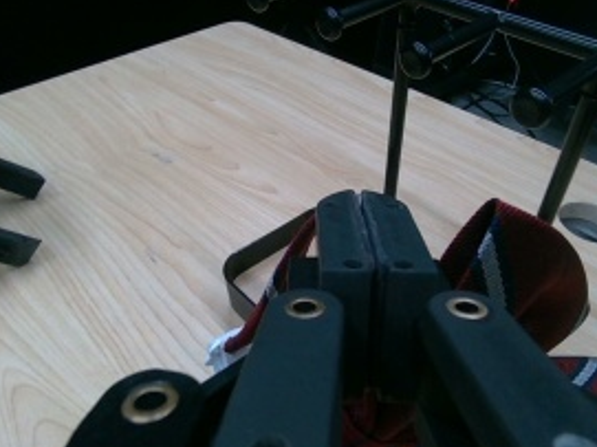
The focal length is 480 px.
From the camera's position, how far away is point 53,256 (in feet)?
1.16

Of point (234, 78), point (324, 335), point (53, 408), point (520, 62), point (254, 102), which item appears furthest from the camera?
point (520, 62)

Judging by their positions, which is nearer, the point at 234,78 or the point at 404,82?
the point at 404,82

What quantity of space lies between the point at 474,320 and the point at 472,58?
74.18 inches

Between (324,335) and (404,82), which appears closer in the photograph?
(324,335)

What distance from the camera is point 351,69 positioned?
1.902 ft

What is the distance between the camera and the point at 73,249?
357 mm

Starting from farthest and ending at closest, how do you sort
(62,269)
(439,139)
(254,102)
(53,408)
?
(254,102) → (439,139) → (62,269) → (53,408)

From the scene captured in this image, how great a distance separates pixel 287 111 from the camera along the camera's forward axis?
1.656 feet

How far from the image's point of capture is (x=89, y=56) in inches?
43.65

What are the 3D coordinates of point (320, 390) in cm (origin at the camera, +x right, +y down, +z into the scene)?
(0.3, 2.0, 5.7)

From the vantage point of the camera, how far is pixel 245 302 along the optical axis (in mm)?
285

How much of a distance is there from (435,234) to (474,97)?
1.59 metres

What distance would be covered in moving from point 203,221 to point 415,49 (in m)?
0.25

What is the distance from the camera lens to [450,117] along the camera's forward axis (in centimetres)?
49.1

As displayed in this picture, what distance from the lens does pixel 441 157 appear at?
0.44 metres

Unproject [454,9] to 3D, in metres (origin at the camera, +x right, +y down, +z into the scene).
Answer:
(0.065, -0.089, 0.194)

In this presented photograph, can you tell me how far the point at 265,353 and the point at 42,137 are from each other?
0.48m

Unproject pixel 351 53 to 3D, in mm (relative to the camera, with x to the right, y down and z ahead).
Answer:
(160, -511, 1426)

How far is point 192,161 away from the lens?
0.44 meters

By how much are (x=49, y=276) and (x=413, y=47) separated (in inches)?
11.53

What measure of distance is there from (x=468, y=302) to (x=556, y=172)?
0.15 metres

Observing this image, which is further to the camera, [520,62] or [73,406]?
[520,62]
